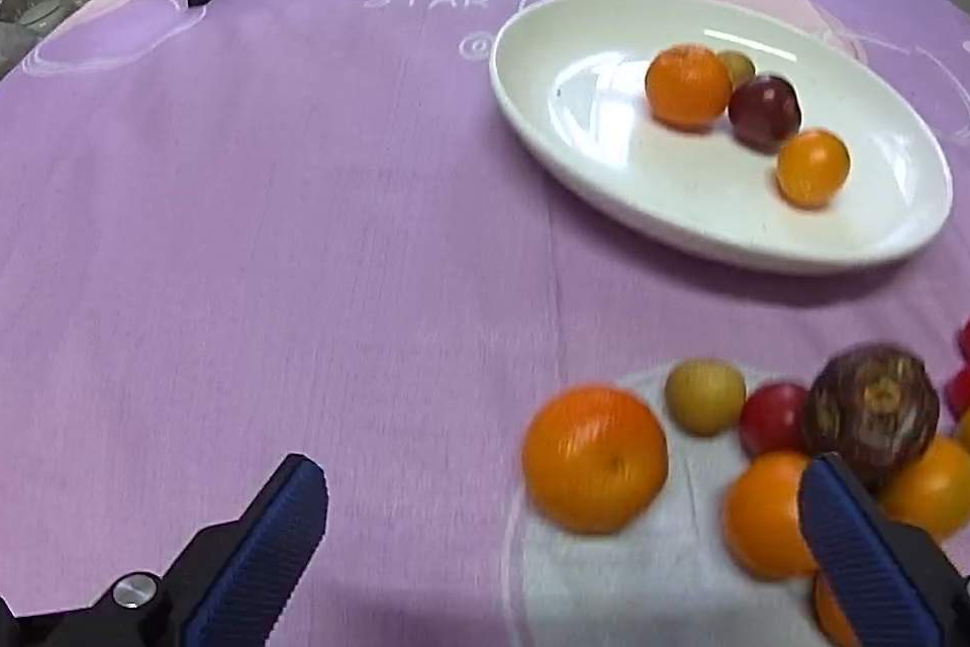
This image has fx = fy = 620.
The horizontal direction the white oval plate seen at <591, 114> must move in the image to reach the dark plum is right.
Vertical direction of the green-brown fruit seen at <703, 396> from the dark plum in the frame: down
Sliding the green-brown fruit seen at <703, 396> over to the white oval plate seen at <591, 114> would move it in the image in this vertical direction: up.
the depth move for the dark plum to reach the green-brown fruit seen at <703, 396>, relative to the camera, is closer
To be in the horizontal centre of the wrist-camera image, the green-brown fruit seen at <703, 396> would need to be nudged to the left.
